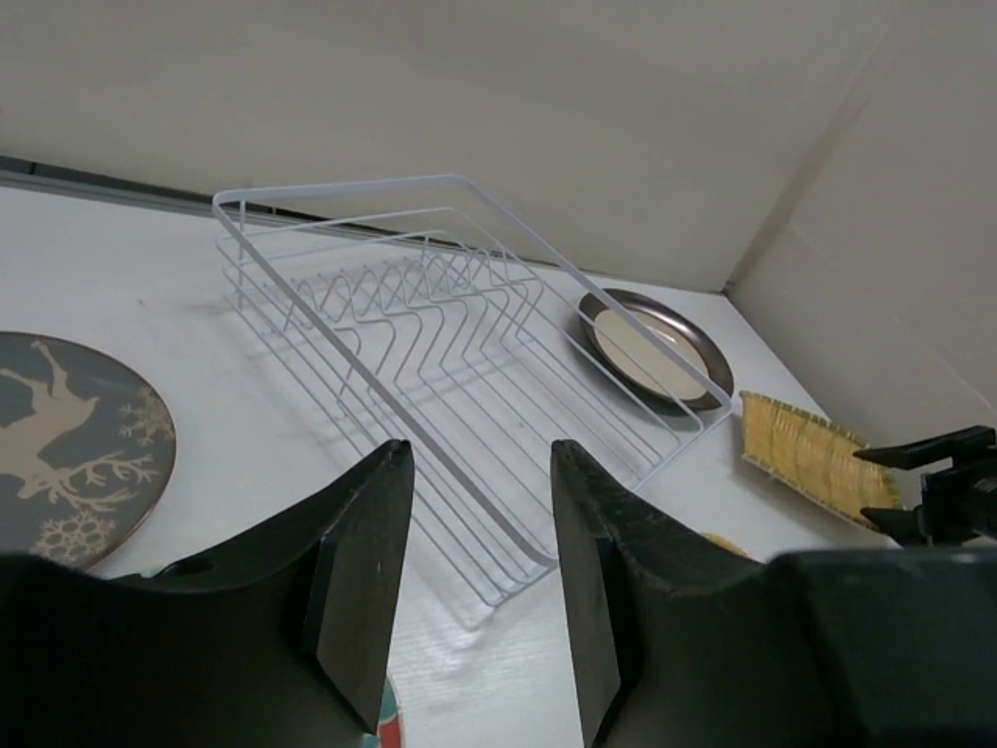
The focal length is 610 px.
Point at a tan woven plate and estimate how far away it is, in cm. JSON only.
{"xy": [804, 451], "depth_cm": 73.8}
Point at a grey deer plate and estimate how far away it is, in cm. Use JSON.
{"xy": [88, 437], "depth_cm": 40.7}
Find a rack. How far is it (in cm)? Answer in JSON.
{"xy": [424, 326], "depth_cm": 67.1}
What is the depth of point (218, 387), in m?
0.50
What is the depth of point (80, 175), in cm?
60.7
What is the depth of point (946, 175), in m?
0.79
